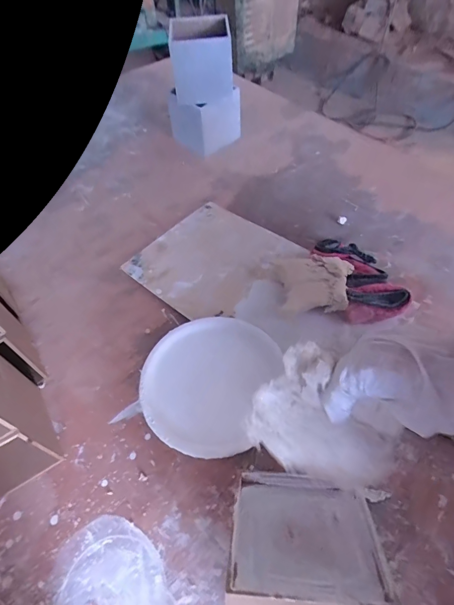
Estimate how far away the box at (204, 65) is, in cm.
72.9
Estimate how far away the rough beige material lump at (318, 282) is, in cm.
54.2
